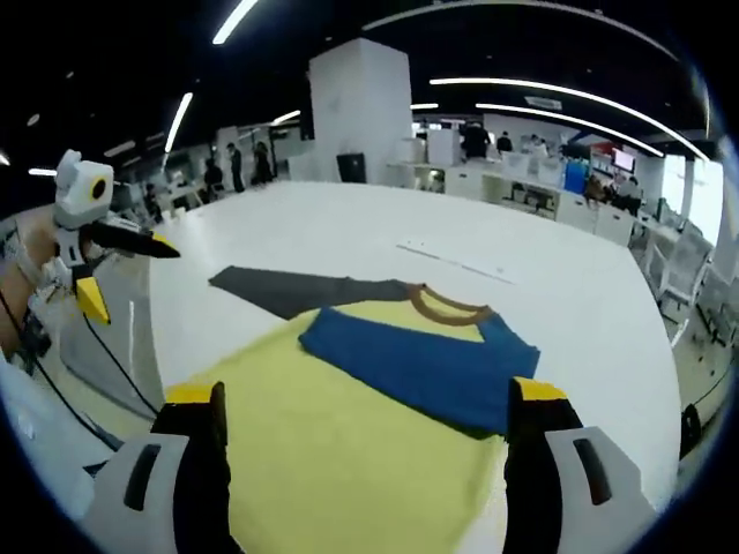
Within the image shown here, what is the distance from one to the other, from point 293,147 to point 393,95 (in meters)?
3.599

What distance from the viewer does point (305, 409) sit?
23.9 cm

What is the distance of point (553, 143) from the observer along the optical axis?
393.2cm

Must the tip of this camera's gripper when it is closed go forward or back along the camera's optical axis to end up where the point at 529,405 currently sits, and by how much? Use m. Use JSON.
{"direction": "back", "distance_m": 0.057}

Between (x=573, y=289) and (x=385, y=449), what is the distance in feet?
1.585

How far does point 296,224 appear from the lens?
31.71 inches

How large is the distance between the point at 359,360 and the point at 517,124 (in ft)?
23.053

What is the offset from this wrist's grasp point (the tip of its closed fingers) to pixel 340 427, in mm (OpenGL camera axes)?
(-38, -100, -91)

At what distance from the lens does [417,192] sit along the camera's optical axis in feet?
3.721

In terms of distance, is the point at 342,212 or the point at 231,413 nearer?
the point at 231,413

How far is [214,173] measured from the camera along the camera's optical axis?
450.2 cm

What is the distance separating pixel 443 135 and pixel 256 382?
2.571 m

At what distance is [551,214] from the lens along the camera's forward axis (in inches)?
122.45

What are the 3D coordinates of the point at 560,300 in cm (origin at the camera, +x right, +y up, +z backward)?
(37.2, -4.4, -35.7)

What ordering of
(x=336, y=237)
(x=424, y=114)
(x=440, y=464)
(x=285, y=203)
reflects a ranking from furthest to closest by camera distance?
(x=424, y=114), (x=285, y=203), (x=336, y=237), (x=440, y=464)

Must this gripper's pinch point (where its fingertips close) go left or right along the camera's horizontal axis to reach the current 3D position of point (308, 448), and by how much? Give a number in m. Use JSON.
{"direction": "left", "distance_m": 0.068}

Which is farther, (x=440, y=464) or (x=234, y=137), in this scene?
(x=234, y=137)

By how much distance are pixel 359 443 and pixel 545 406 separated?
0.194m

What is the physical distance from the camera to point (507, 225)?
27.45 inches

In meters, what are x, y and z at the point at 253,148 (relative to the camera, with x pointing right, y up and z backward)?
(-2.770, 3.203, -4.985)

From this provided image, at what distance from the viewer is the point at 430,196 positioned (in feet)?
3.398

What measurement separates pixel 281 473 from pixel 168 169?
6221 mm

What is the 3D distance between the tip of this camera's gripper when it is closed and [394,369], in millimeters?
163

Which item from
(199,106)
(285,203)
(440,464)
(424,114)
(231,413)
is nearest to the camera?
(440,464)

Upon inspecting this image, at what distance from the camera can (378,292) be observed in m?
0.424

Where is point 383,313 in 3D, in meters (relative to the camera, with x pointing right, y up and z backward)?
(0.028, -0.055, -0.375)
